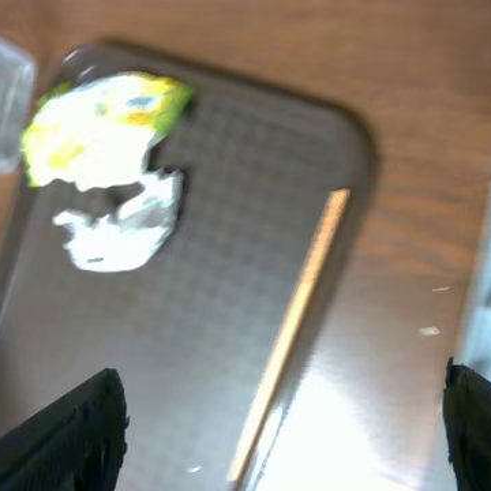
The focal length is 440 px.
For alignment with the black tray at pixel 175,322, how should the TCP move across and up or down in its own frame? 85 mm to the left, then 141 mm down.
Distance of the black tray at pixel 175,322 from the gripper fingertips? Around 287 mm.
